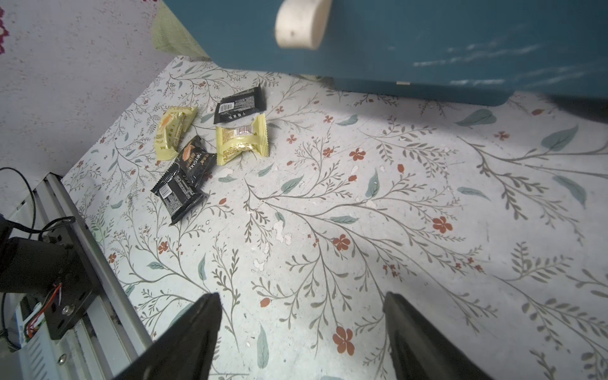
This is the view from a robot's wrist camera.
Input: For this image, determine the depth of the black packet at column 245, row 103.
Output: 33.9 cm
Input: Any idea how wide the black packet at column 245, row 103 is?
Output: 4.1 cm
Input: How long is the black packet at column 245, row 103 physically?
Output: 8.3 cm
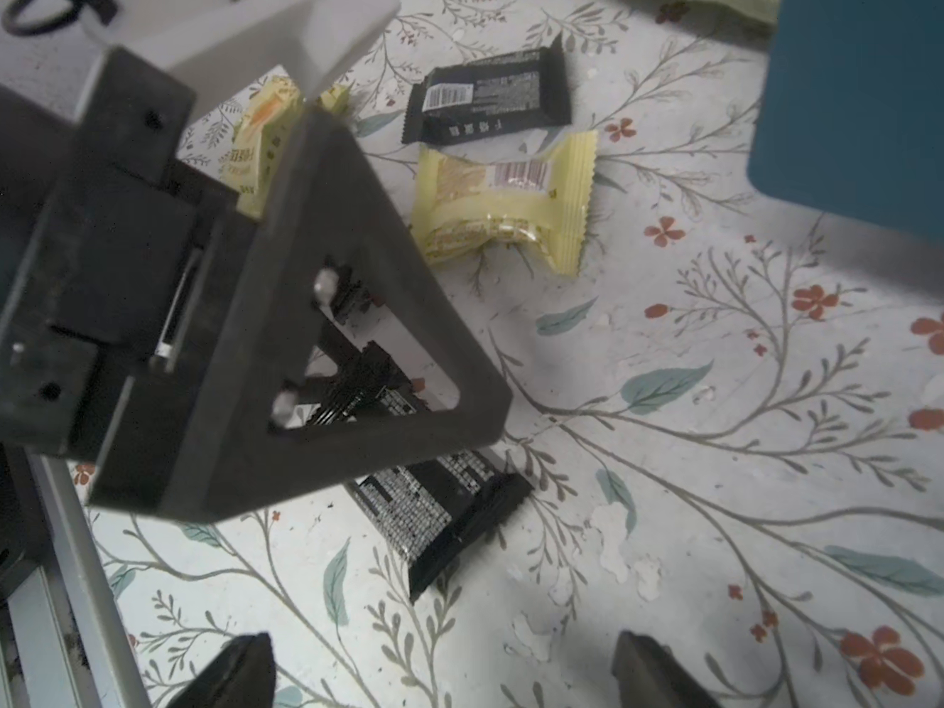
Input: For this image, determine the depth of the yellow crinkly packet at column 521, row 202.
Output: 19.0 cm
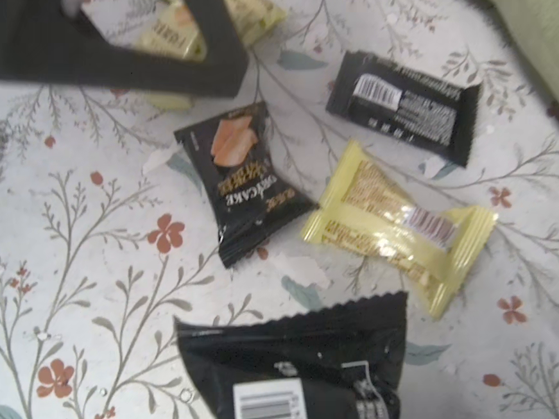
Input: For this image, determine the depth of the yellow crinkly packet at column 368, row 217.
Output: 20.6 cm
